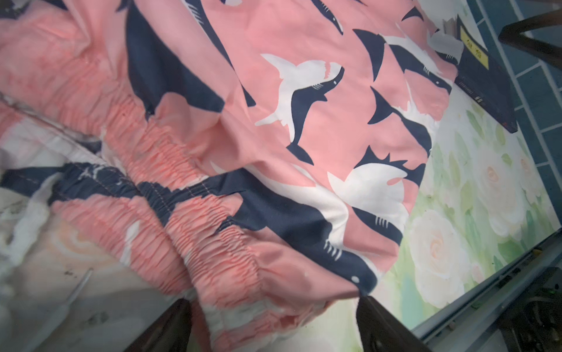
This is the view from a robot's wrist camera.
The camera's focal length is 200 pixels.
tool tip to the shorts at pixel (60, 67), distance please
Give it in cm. 13.0cm
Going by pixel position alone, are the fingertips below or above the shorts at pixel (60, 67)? below
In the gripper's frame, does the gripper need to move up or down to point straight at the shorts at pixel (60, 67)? up
